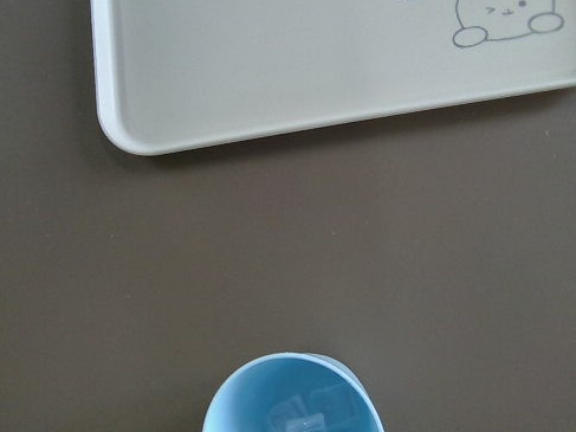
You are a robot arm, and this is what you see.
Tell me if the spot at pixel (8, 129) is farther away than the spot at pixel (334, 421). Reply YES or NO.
YES
